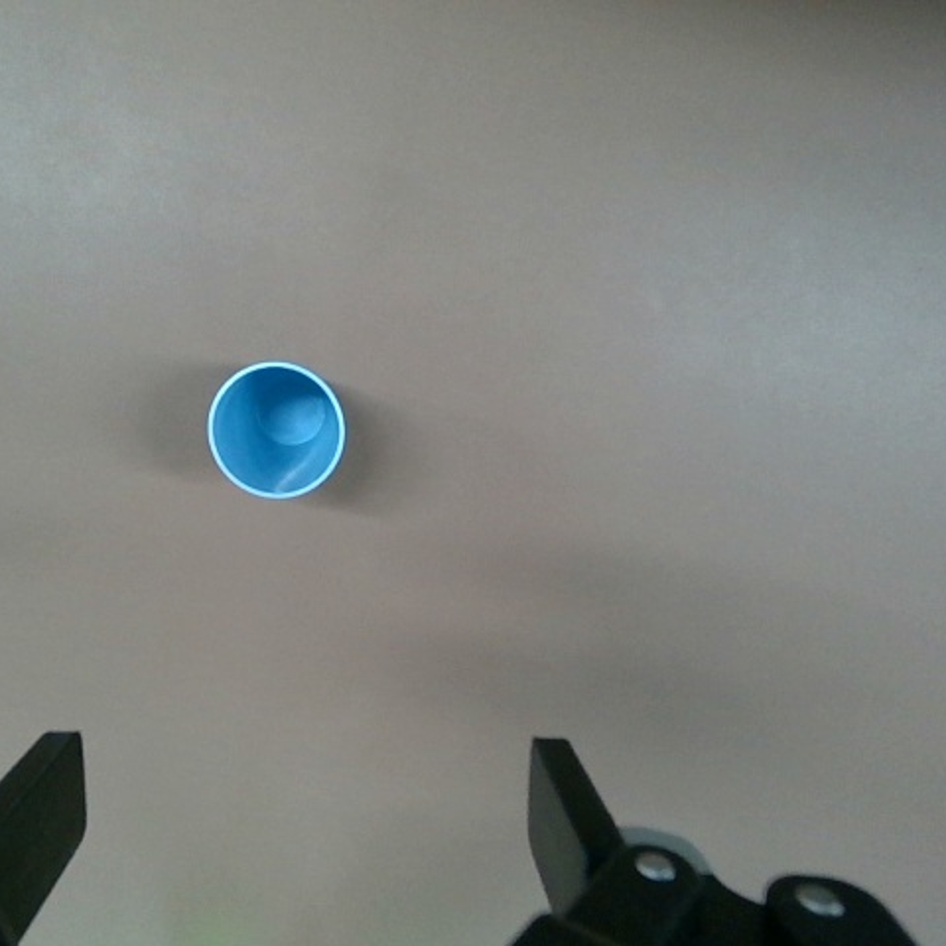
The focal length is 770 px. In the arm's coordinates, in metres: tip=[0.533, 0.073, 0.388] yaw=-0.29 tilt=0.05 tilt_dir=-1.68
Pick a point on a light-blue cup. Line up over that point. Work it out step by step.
Light-blue cup: at (276, 422)
Going straight down, the gripper lands at: (337, 467)
Error right in the picture ≈ -0.042 m
Error up in the picture ≈ 0.033 m
Picture right, in the arm's axes = (cos(yaw), sin(yaw)) = (cos(-0.29), sin(-0.29)) = (0.958, -0.286)
Picture up, in the arm's axes = (-sin(yaw), cos(yaw)) = (0.286, 0.958)
Move = error right × picture right + error up × picture up = -0.042 × (0.958, -0.286) + 0.033 × (0.286, 0.958) = (-0.031, 0.044) m
Goal = tip + move = (0.533, 0.073) + (-0.031, 0.044) = (0.502, 0.117) m
Distance to move = √((-0.031)² + 0.044²) = 0.054 m
Lined up already (within 0.02 m)? 0.054 ≥ 0.02, so no
